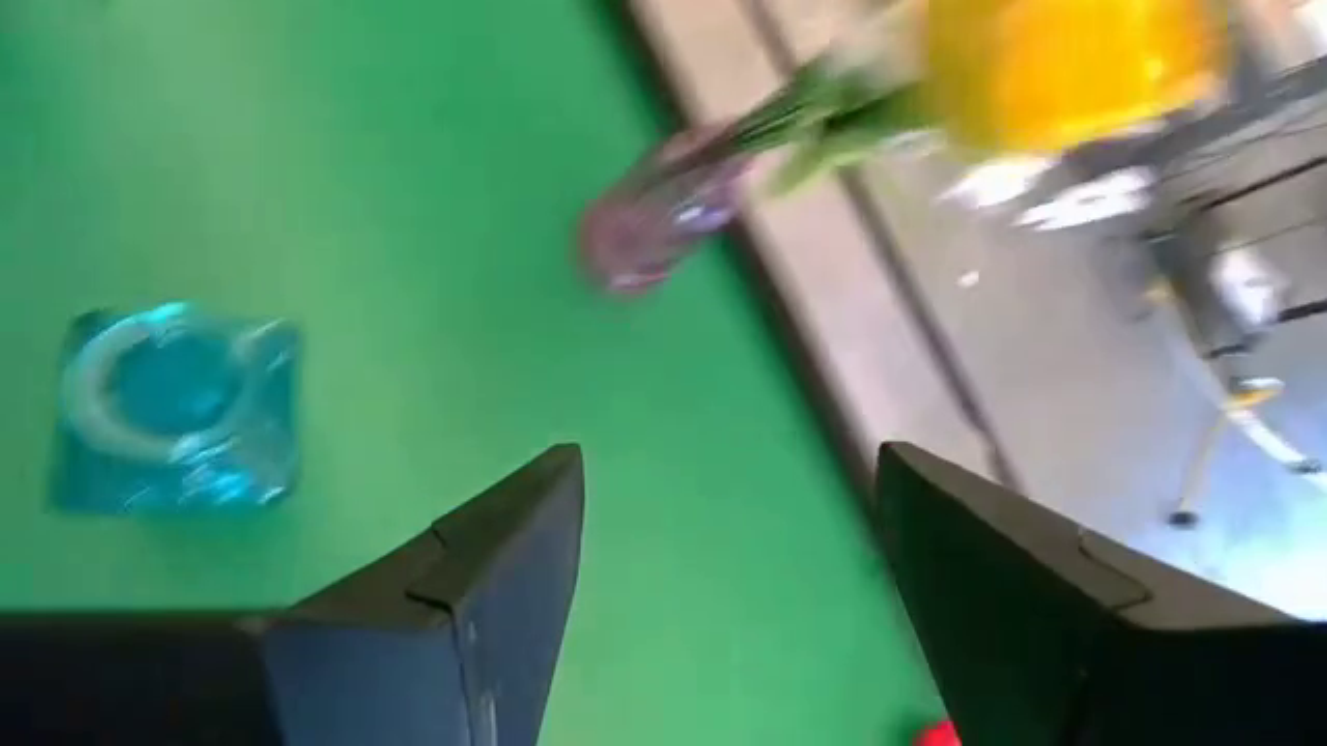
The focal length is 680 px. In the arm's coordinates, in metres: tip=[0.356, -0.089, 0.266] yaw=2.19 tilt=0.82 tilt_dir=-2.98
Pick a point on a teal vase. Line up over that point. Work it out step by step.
Teal vase: at (177, 405)
Spot straight below the gripper: (452, 576)
Error right in the picture ≈ -0.107 m
Error up in the picture ≈ 0.042 m
Picture right, in the arm's axes = (cos(yaw), sin(yaw)) = (cos(2.19), sin(2.19)) = (-0.580, 0.814)
Picture up, in the arm's axes = (-sin(yaw), cos(yaw)) = (-0.814, -0.580)
Move = error right × picture right + error up × picture up = -0.107 × (-0.580, 0.814) + 0.042 × (-0.814, -0.580) = (0.028, -0.111) m
Target = tip + move = (0.356, -0.089) + (0.028, -0.111) = (0.384, -0.200) m
Distance to move = √(0.028² + (-0.111)²) = 0.114 m
Lined up before moving (within 0.02 m)? 0.114 ≥ 0.02, so no
